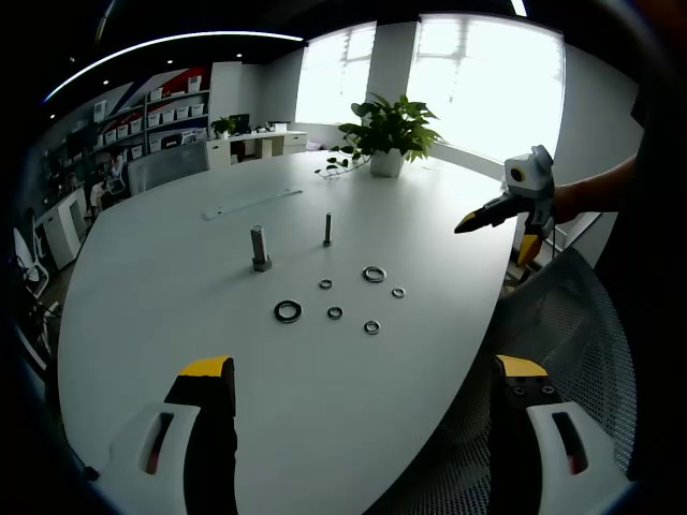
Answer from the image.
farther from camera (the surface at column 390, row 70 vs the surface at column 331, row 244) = surface at column 390, row 70
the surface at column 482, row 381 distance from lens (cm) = 20.0
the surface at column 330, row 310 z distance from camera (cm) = 27.4
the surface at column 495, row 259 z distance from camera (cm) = 41.1
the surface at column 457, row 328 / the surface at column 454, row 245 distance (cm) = 22.2
